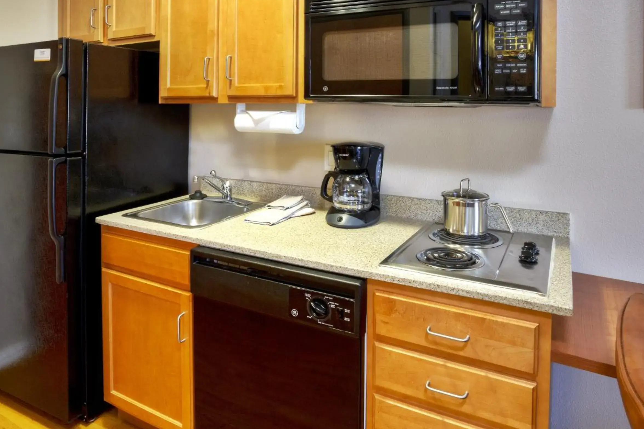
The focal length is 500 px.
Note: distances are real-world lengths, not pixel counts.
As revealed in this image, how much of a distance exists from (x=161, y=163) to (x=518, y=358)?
1721 mm

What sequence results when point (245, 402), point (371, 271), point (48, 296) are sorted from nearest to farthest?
point (371, 271) → point (245, 402) → point (48, 296)

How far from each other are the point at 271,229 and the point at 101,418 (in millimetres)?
1173

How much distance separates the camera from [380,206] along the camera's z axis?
1996 mm

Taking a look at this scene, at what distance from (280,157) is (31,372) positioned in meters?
1.40

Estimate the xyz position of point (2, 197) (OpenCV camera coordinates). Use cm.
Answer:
(-134, -7, 204)

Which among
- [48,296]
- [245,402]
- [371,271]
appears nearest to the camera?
[371,271]

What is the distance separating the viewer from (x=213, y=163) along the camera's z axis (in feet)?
7.90

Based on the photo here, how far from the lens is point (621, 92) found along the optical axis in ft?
5.15

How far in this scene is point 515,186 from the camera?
176 centimetres

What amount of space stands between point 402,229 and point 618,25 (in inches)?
35.2

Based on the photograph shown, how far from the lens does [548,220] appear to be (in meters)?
1.72

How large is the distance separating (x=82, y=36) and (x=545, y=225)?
7.14ft

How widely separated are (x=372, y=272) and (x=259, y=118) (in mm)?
959

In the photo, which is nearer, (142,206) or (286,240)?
(286,240)

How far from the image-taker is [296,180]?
86.6 inches

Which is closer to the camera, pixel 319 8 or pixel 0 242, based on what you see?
pixel 319 8

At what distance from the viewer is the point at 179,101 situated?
2.06 m

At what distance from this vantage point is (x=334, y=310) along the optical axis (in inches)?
54.1

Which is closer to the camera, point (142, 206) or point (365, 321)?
point (365, 321)

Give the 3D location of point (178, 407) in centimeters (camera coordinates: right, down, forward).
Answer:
(-53, 71, 179)

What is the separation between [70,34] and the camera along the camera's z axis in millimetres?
2385

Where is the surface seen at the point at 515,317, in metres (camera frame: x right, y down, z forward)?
(0.46, 0.25, 1.20)
